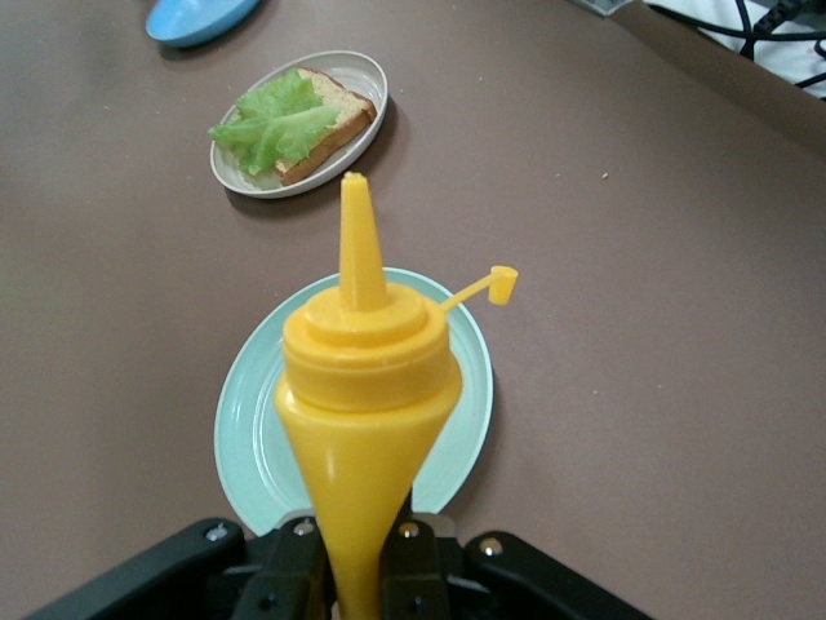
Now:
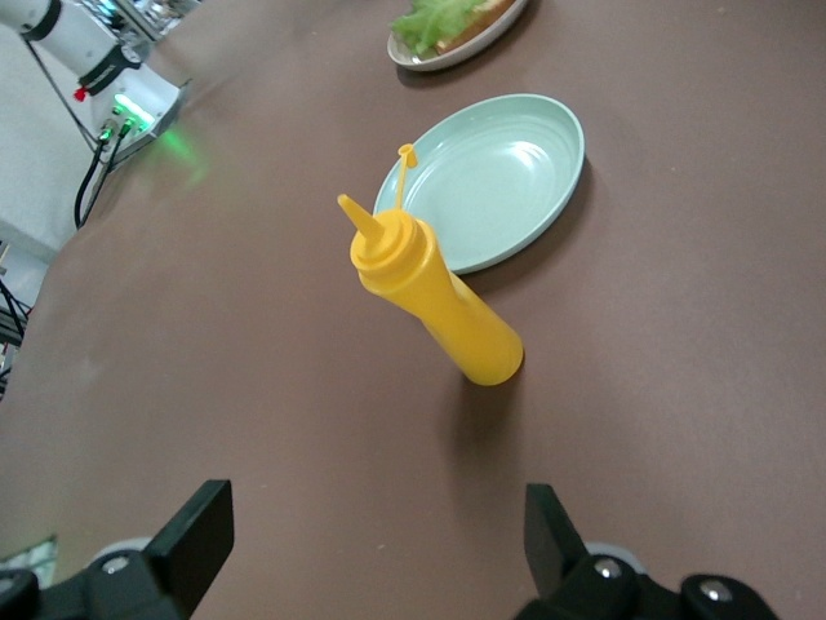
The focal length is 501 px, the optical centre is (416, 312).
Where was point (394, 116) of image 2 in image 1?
[228, 256]
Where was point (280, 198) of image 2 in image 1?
[75, 367]
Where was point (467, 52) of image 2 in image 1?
[316, 182]
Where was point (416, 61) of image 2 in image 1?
[249, 186]
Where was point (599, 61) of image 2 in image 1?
[479, 217]
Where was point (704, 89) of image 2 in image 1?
[607, 279]
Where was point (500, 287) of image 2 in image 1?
hidden
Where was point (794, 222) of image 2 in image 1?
[747, 490]
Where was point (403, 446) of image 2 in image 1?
out of view
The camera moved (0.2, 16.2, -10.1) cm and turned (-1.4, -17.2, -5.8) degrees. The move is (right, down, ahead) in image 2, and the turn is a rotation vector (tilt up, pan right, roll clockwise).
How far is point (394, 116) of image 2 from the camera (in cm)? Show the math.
Match in image 1: (228, 256)
Lens distortion: small
With the camera's turn undone = (228, 256) rotated by (1.4, 17.2, 5.8) degrees = (393, 237)
Shift in y = 237 - 116 = 121 px
Pixels from centre = 237 - 312 = -75 px
Depth = (focal length * move down - pixels from centre * move ahead) / shift = (501 * 16.2 - (-75) * (-10.1)) / 121 = (8116.2 - 757.5) / 121 = 7358.7 / 121 = 60.8 cm
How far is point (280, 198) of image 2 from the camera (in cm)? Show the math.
Match in image 1: (75, 367)
Lens distortion: small
With the camera's turn undone = (75, 367) rotated by (1.4, 17.2, 5.8) degrees = (260, 325)
Shift in y = 325 - 198 = 127 px
Pixels from centre = 325 - 312 = 13 px
Depth = (focal length * move down - pixels from centre * move ahead) / shift = (501 * 16.2 - 13 * (-10.1)) / 127 = (8116.2 - (-131.3)) / 127 = 8247.5 / 127 = 64.9 cm
